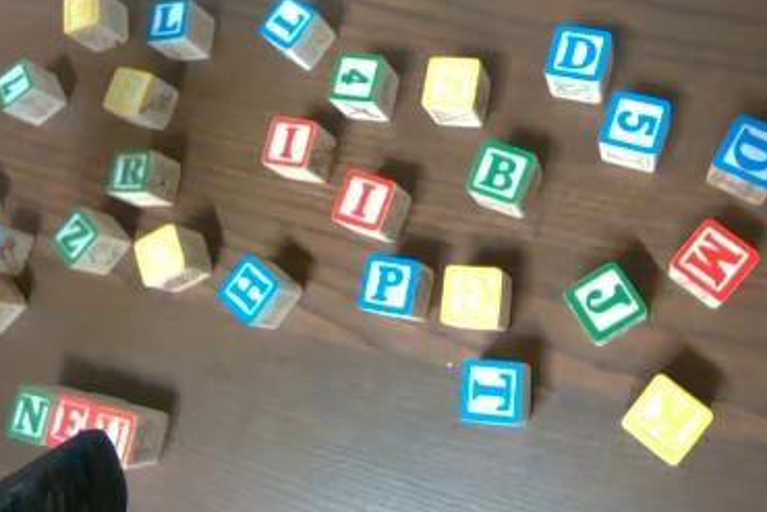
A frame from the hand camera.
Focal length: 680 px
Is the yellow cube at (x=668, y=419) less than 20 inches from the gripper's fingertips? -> yes
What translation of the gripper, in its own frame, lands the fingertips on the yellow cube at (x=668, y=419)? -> right: 4.1 inches; down: 5.5 inches; forward: 6.7 inches
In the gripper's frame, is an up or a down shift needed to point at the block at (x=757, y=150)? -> down
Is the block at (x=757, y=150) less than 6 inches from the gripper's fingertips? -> no
